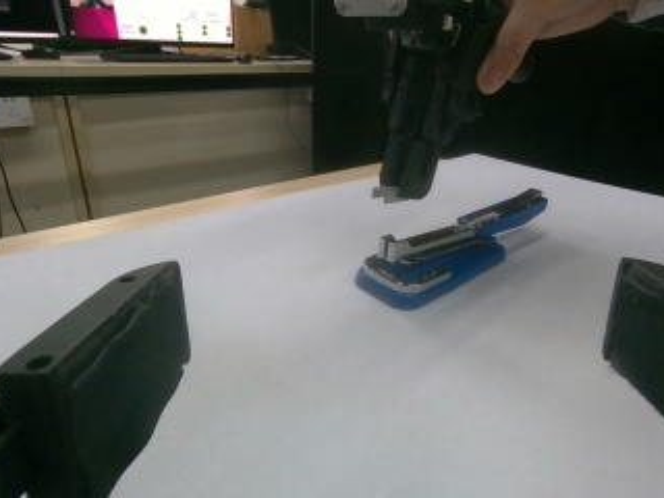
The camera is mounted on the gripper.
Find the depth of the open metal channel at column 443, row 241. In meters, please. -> Close to 0.340 m.
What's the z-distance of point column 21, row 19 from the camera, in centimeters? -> 126.4 cm from the camera.
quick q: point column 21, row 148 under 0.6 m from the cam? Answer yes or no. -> No.
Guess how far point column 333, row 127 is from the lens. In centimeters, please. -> I'd say 137.7 cm.
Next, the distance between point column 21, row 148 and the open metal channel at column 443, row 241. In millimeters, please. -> Approximately 1251 mm.
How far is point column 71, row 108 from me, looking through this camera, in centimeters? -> Roughly 122.2 cm.
